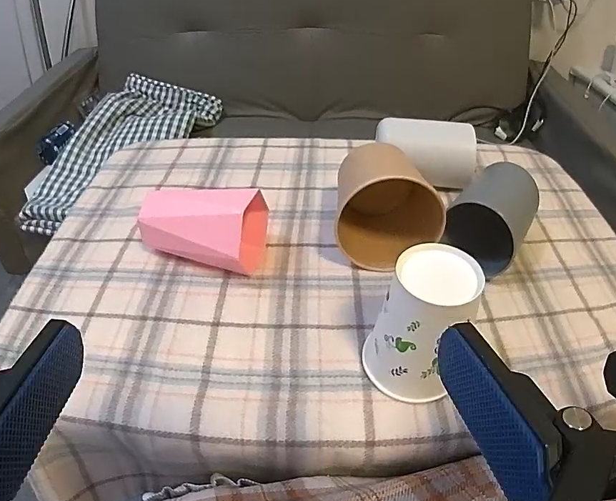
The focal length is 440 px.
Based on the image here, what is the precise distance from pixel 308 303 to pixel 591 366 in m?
0.229

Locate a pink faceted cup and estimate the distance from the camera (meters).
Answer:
(204, 230), 0.323 meters

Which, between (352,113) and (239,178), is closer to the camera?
(239,178)

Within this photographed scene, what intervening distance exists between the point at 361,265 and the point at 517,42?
3.010ft

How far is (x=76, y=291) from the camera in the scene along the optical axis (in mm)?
324

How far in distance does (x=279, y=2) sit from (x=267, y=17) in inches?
1.84

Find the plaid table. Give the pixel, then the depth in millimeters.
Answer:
(204, 355), 289 millimeters

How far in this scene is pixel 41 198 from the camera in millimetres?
730

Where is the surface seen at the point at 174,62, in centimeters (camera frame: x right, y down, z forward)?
(-33.1, -47.0, 99.9)

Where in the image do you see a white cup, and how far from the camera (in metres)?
(429, 141), 0.417 metres

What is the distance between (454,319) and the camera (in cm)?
22.6

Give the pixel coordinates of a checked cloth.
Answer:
(126, 126)

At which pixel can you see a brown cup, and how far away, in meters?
[386,209], 0.413 meters

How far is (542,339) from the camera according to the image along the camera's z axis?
11.82 inches

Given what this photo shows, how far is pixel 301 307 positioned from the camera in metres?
0.327

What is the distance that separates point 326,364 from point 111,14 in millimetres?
1076

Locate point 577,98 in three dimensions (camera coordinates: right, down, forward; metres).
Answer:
(0.658, -0.336, 0.865)

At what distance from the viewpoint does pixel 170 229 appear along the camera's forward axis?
1.087ft

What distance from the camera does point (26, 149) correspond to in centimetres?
79.7

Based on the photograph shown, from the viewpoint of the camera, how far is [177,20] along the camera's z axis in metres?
0.948

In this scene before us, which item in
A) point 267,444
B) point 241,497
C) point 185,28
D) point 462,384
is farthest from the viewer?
point 185,28

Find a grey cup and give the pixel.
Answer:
(494, 216)

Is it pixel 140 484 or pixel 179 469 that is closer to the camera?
pixel 179 469
